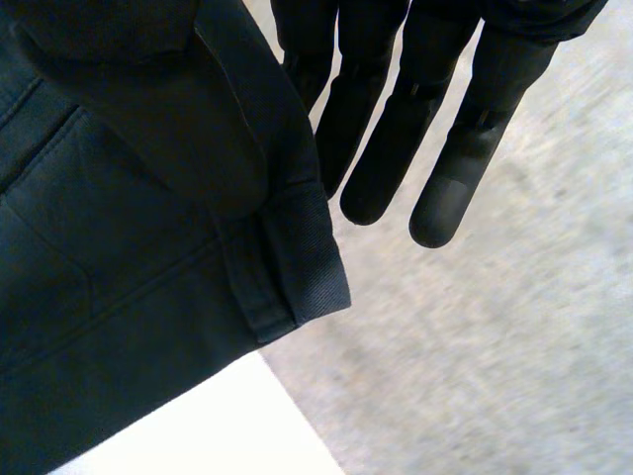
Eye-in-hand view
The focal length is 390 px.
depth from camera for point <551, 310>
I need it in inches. ~24.5 in
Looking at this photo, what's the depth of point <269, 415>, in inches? ~26.1 in
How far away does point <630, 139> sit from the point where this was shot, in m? ~0.582 m
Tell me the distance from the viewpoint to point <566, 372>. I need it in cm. ~62.0 cm
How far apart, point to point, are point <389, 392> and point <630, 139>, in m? ~0.559 m
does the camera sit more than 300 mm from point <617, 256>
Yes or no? yes
